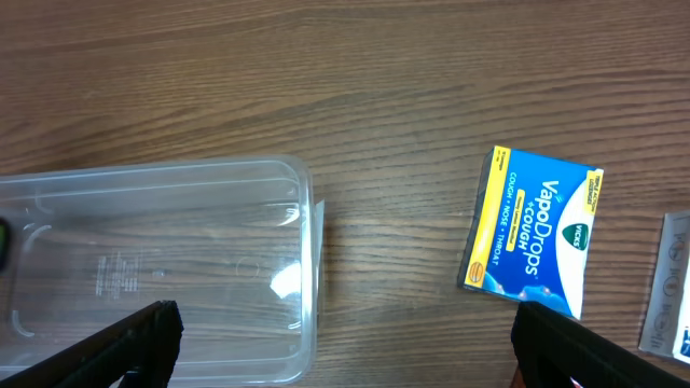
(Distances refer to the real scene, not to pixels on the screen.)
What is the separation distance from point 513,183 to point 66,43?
488 mm

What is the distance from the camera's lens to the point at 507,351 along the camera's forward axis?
26.7 centimetres

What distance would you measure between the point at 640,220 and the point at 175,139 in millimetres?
417

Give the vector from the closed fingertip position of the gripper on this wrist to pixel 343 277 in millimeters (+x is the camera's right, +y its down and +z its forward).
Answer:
(1, 37, 200)

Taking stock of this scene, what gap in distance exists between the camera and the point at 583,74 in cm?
31.0

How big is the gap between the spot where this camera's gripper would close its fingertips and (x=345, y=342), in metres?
0.207

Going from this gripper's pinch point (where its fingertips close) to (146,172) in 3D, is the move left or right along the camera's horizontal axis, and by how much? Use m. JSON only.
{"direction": "left", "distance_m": 0.132}

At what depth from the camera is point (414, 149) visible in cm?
31.3

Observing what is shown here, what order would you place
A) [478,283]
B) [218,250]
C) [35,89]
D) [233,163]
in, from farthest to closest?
1. [35,89]
2. [218,250]
3. [478,283]
4. [233,163]

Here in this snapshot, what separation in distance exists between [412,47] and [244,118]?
177 mm

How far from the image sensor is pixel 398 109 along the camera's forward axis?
0.324m

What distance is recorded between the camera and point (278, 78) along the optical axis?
347 millimetres

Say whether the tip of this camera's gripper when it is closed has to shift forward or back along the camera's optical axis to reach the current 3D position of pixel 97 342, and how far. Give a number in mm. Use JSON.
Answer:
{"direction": "back", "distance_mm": 25}

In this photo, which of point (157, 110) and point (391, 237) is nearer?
point (391, 237)

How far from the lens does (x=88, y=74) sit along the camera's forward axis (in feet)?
1.238

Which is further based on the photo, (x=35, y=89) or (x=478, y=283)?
(x=35, y=89)

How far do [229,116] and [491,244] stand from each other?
0.862ft

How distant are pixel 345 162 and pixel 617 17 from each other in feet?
0.931

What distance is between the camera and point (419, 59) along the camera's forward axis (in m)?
0.334

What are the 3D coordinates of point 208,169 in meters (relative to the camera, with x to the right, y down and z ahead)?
(-0.089, -0.015, 0.233)

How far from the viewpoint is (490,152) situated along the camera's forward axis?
28.7 cm

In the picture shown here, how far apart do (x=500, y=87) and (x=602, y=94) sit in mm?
85

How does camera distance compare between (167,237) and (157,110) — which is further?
(157,110)

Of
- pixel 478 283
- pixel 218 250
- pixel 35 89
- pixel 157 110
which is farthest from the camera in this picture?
pixel 35 89

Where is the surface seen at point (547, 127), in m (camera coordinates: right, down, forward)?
(0.179, -0.057, 0.303)

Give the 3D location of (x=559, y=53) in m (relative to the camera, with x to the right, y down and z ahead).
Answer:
(0.199, -0.128, 0.318)

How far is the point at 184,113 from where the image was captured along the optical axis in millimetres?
351
